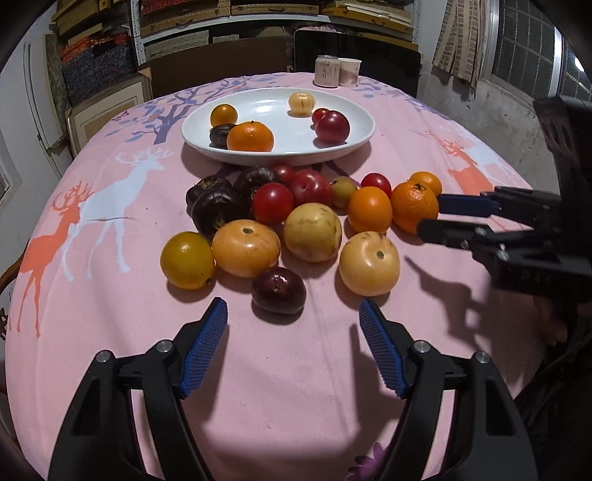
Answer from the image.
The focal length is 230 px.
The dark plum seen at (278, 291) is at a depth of 121 mm.
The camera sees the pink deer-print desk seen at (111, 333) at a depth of 114 mm.
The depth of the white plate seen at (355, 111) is 292 mm.
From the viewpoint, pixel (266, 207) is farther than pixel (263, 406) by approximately 48 mm.
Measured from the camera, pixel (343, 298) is 143 mm away.
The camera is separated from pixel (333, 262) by 160 mm.
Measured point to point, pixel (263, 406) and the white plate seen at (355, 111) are 363 mm apart.
